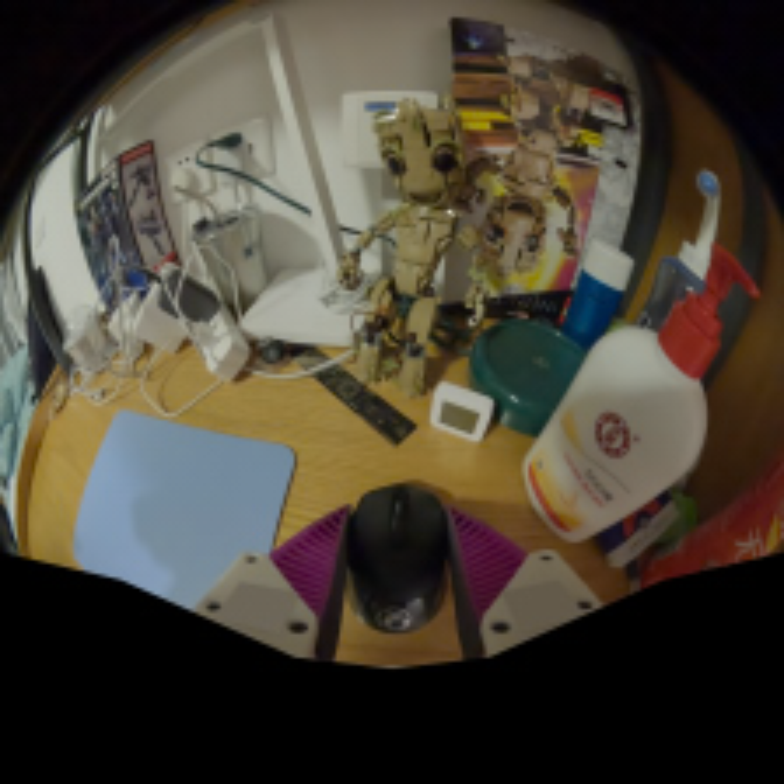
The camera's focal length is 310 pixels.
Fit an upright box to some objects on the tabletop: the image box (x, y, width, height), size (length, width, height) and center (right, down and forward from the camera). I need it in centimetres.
- small white digital clock: [430, 382, 64, 59]; [4.3, 1.5, 4.2]; [5.1, 1.7, 22.7] cm

